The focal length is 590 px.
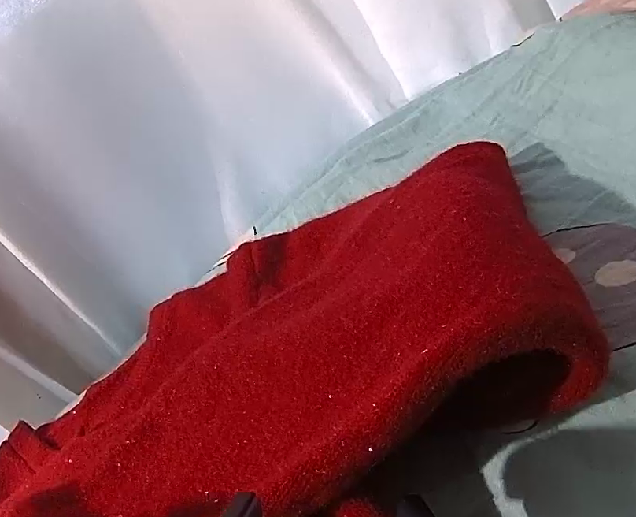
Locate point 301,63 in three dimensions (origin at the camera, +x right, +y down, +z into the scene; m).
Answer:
(-0.014, -0.158, 0.452)

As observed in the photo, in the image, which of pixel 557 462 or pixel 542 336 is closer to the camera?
pixel 542 336

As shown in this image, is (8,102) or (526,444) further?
(8,102)

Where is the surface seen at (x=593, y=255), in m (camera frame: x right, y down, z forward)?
(0.110, -0.005, 0.217)

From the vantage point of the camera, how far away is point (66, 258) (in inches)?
18.53

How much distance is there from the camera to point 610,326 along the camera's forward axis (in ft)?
0.621

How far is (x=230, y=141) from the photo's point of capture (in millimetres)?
471

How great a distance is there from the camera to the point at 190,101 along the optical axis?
1.460 ft

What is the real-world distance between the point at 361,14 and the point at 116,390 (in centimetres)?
34.7

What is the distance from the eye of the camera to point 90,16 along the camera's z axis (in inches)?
15.47

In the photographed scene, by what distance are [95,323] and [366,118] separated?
299mm

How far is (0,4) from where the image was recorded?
0.366 metres

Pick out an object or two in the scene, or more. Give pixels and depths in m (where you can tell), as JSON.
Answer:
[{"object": "white curtain", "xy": [5, 73], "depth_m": 0.391}, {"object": "red garment", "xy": [319, 341]}]

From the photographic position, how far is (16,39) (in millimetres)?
382

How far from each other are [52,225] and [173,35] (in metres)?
0.182

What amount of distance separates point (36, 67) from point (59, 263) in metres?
0.169

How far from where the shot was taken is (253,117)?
0.465 m

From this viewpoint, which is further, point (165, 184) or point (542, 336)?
point (165, 184)
